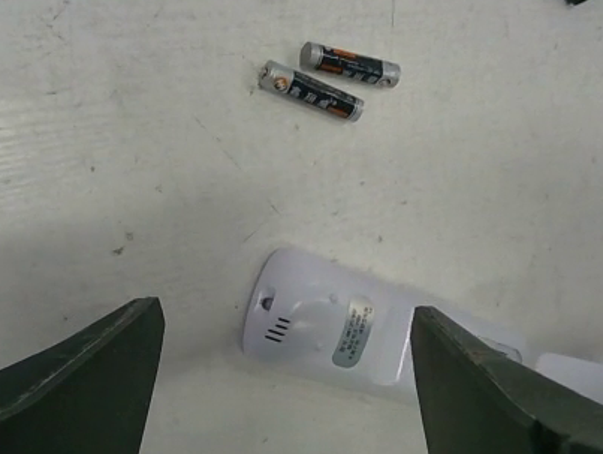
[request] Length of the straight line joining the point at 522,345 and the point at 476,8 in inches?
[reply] 6.3 inches
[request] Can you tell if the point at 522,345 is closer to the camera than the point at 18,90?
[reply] No
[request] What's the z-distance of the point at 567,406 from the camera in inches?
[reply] 3.2 inches
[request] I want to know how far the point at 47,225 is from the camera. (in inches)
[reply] 7.4 inches
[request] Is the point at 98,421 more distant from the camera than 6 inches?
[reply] No
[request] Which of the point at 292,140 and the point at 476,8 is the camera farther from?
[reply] The point at 476,8
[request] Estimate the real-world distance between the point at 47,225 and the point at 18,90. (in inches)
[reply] 1.7 inches
